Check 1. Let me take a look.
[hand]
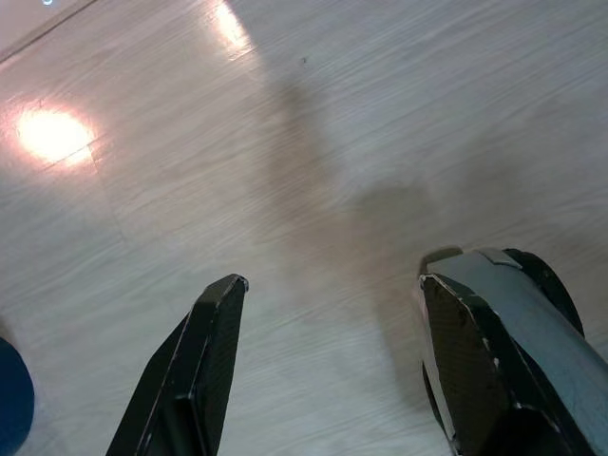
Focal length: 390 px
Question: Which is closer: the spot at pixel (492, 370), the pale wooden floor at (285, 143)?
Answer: Looking at the spot at pixel (492, 370) and the pale wooden floor at (285, 143), the camera sits closer to the spot at pixel (492, 370).

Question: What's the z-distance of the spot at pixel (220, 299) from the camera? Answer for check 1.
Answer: The range from the camera to the spot at pixel (220, 299) is 0.089 m.

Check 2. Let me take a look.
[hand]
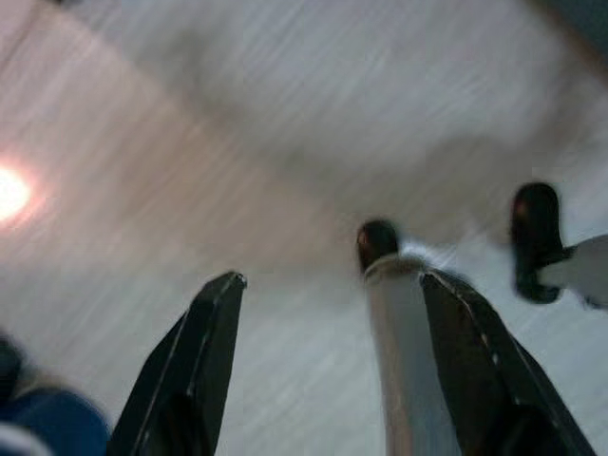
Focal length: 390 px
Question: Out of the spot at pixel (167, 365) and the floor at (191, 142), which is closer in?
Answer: Depth-wise, of the spot at pixel (167, 365) and the floor at (191, 142), the nearer is the spot at pixel (167, 365).

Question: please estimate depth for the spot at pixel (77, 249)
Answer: The spot at pixel (77, 249) appears at a camera distance of 0.598 m.

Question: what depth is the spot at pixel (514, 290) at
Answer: From where the picture was taken, the spot at pixel (514, 290) is about 0.600 m away.

